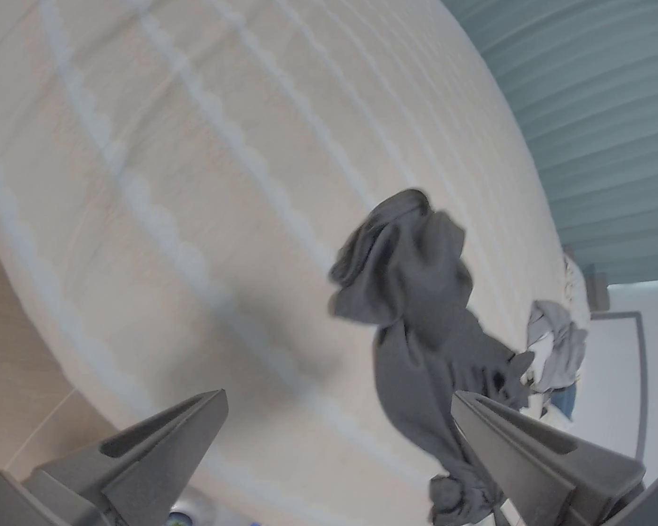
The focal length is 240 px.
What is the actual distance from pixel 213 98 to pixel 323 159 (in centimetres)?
9.9

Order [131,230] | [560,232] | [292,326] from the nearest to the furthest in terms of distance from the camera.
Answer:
[131,230] → [292,326] → [560,232]

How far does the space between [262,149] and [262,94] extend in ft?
0.18

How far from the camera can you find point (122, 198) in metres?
0.12

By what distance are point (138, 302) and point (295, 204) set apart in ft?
0.40

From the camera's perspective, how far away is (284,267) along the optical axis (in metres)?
0.17

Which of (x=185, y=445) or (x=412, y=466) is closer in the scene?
(x=185, y=445)

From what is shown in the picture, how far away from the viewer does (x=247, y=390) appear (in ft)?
0.46

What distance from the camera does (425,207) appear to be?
0.25m

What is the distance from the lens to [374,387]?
0.19 m

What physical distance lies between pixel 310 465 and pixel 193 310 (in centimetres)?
14.2

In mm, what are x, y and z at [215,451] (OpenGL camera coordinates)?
(-73, -117, -120)

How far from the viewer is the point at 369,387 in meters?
0.19

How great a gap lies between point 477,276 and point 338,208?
246mm

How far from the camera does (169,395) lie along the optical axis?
11.4 centimetres

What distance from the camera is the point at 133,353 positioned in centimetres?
10.8

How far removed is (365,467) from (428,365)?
11.3 cm

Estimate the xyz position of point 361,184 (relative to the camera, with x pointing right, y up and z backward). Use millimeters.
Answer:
(29, 72, -218)

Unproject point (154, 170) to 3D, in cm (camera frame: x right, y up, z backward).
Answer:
(-10.7, 5.8, -12.7)

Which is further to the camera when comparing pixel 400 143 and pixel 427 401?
pixel 400 143

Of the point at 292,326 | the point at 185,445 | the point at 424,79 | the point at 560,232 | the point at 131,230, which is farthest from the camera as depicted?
the point at 560,232

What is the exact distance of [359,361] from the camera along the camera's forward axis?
18.8 centimetres
